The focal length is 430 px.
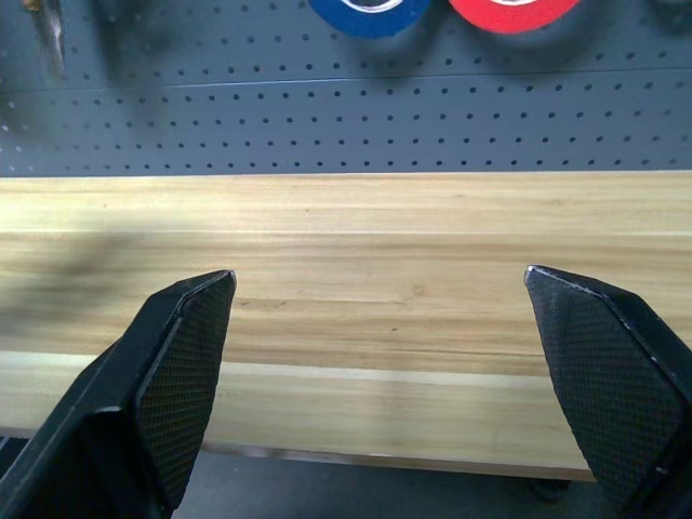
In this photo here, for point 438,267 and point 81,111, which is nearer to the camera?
point 438,267

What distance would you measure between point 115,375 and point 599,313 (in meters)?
0.080

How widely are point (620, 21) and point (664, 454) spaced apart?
39.8 centimetres

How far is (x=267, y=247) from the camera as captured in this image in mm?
377

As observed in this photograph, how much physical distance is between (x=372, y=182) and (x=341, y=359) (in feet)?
0.768

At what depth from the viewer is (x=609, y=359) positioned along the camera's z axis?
7.1cm

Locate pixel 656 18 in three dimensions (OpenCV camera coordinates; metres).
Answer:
(0.253, -0.193, 0.335)

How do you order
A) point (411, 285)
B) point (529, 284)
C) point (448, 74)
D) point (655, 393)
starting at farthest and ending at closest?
point (448, 74) > point (411, 285) > point (529, 284) > point (655, 393)

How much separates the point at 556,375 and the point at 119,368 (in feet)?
0.272

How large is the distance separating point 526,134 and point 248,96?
0.904 feet

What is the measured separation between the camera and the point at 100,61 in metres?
0.410

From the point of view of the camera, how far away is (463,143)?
424 mm

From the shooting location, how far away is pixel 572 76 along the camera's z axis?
370 millimetres

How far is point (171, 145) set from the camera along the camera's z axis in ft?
1.534

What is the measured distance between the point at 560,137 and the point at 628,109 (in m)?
0.060

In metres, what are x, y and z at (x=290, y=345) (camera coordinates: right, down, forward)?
(-0.033, 0.057, 0.281)

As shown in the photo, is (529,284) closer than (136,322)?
No

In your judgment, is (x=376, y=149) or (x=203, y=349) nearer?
(x=203, y=349)

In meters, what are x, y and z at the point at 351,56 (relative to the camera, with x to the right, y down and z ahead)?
(0.010, -0.184, 0.383)

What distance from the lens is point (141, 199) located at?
454 millimetres

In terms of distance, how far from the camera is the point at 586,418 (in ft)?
0.255

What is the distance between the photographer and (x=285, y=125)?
43.7cm

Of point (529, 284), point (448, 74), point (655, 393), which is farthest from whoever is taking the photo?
point (448, 74)
